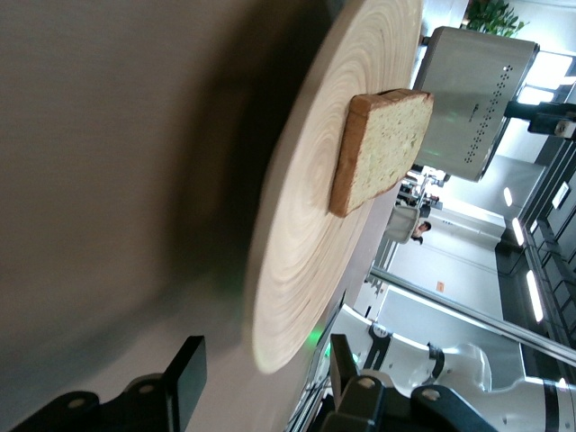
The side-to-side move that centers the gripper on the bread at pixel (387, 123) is 80 mm to the right.
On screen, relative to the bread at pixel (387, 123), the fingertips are lower.
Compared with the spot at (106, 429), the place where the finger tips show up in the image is higher.
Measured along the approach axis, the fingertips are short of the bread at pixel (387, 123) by 99 mm.
